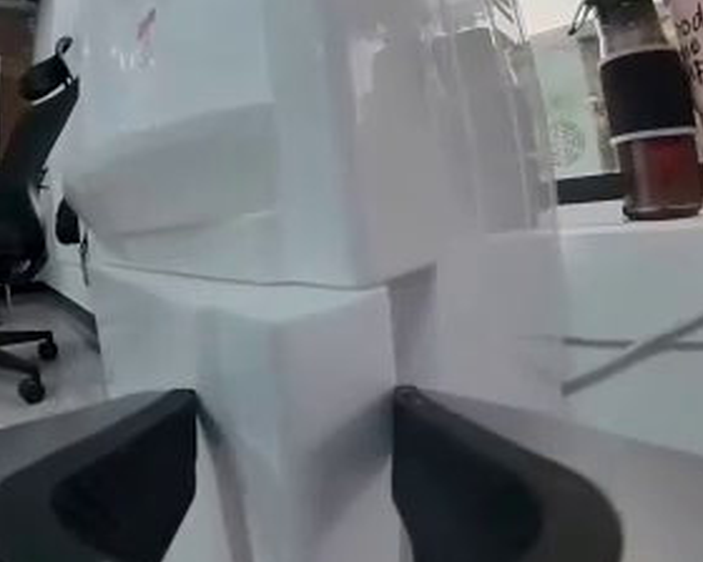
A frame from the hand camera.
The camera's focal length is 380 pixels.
The spot at pixel (360, 530) sits 105 millimeters from the camera.
Along the camera's viewing axis, the spot at pixel (525, 61) is 249 millimeters out.
Along the camera's viewing axis, the spot at pixel (337, 407) is 93 millimeters out.
